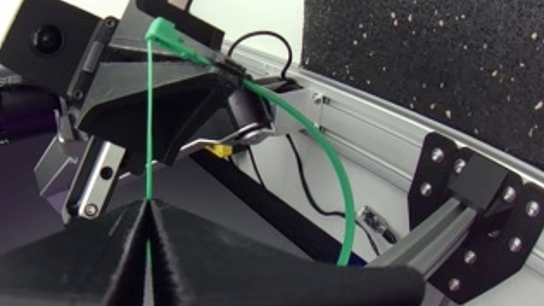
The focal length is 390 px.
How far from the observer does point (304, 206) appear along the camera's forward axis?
62.8 centimetres

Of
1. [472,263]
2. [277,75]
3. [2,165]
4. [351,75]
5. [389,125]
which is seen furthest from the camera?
[2,165]

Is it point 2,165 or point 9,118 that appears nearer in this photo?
point 9,118

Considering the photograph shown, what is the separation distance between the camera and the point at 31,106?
8.31 inches

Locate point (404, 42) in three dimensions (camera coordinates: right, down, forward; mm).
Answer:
(153, -114, 407)

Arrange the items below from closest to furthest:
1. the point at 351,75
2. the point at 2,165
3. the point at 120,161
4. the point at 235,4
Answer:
the point at 120,161, the point at 351,75, the point at 235,4, the point at 2,165

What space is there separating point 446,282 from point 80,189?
38.4cm

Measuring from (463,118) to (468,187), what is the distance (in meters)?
0.090

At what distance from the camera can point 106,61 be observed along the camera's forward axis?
168mm

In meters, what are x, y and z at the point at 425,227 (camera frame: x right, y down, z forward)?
(0.122, 0.058, 0.286)

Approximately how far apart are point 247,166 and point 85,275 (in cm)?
68.1

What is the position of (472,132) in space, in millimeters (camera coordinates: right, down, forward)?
(212, -14, 372)

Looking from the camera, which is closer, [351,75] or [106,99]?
[106,99]

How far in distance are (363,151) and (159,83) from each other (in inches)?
14.83

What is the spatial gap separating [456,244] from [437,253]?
0.045 meters

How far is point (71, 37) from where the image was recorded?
17.5cm

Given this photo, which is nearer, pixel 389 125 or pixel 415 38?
pixel 415 38

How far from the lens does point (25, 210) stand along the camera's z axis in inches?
73.23

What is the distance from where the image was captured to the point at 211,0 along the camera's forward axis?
686 mm

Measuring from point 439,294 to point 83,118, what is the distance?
423mm

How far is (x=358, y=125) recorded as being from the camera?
464 millimetres

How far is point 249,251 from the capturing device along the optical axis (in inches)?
2.59

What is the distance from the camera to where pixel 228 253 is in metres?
0.064
